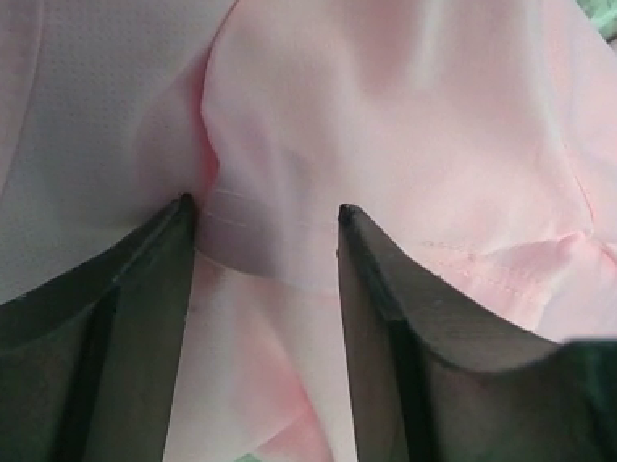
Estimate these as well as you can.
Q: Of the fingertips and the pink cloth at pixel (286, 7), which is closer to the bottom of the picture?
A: The fingertips are closer to the bottom edge than the pink cloth at pixel (286, 7).
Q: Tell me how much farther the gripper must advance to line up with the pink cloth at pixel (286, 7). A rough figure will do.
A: The pink cloth at pixel (286, 7) is 4 centimeters ahead.
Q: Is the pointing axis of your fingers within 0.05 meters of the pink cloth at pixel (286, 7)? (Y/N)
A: Y
